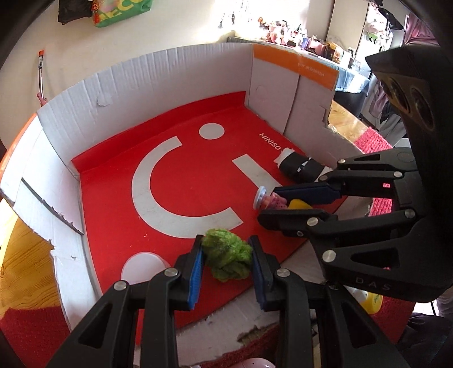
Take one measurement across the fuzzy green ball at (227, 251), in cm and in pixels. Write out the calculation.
Physical span ≈ 3.3 cm
Endpoints: (224, 228), (231, 280)
Apparent span = √((231 − 224)² + (280 − 228)²) = 52 px
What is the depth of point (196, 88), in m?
0.187
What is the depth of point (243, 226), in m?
0.142
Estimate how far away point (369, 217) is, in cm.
6.9
